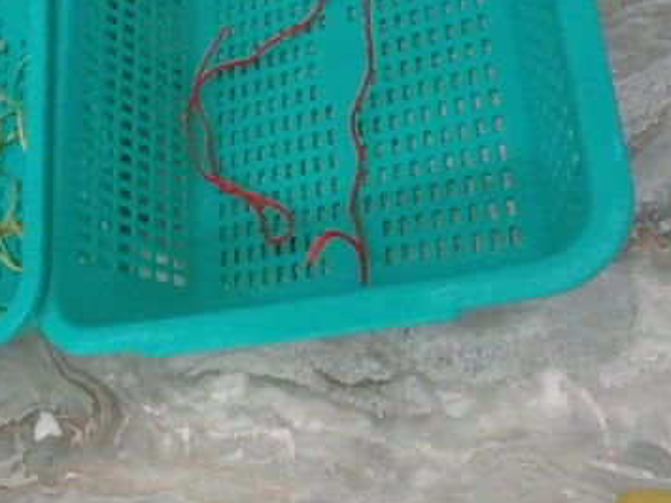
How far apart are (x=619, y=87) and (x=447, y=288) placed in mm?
173

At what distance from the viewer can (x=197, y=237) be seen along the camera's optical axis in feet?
1.432

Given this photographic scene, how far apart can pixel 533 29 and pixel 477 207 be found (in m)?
0.090

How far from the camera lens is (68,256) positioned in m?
0.347

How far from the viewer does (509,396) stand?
360 mm

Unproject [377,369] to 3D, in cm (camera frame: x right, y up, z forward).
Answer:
(2.0, -6.1, 38.5)

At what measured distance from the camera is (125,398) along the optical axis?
0.434 metres

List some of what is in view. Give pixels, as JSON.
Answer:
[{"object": "red cables", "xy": [369, 36]}]

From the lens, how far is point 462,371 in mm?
370

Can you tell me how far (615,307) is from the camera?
354 millimetres

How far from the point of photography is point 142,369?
0.435 meters

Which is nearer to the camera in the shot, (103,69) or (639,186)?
(639,186)

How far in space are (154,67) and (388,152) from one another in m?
0.152

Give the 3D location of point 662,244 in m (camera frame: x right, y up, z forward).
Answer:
(0.146, 0.003, 0.354)

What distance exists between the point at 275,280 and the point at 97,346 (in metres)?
0.119

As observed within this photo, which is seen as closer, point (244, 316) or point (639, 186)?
point (244, 316)

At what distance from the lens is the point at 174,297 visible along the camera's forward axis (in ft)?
1.348
